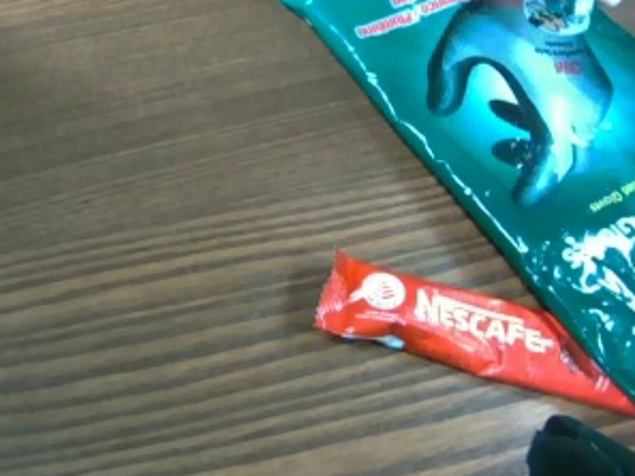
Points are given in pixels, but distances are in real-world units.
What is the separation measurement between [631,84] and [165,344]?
23.3cm

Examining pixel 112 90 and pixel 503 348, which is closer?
pixel 503 348

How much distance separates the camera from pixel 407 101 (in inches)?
12.13

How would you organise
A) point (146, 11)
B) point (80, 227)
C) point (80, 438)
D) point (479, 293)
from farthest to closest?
1. point (146, 11)
2. point (479, 293)
3. point (80, 227)
4. point (80, 438)

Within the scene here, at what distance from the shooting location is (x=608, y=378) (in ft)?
0.884

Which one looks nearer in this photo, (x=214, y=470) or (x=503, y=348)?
(x=214, y=470)

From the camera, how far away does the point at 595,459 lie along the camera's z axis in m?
0.088

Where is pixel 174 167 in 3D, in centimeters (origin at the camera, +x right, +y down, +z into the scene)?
(-5.9, -2.9, 27.9)

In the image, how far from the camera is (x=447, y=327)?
0.259m

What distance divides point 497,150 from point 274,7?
0.399 feet

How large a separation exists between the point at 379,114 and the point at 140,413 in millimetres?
163

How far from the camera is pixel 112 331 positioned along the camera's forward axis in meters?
0.242

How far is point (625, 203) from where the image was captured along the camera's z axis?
0.300 meters

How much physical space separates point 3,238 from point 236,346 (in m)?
0.098

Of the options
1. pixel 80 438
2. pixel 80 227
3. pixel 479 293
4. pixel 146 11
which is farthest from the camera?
pixel 146 11

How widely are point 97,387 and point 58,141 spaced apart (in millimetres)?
105

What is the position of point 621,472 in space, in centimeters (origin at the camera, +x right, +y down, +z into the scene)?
(3.2, 2.6, 8.4)

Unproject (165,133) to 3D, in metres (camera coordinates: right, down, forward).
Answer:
(-0.064, -0.044, 0.286)

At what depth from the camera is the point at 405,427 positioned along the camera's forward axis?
0.819ft

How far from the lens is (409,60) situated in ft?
1.043

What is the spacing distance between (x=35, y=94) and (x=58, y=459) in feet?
0.505

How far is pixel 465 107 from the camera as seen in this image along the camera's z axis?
12.23 inches

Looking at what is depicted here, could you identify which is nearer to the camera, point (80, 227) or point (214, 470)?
point (214, 470)
